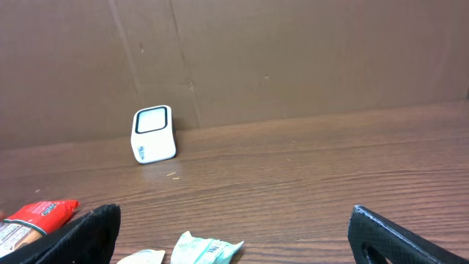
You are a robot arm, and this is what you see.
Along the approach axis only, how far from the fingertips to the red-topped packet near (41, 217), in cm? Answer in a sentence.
In the gripper's forward direction, the gap from the tips to the red-topped packet near (41, 217) measures 19.7 cm.
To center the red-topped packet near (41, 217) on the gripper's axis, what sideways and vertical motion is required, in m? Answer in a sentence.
The alignment correction needed for the red-topped packet near (41, 217) in gripper coordinates is 0.291 m left and 0.196 m down.
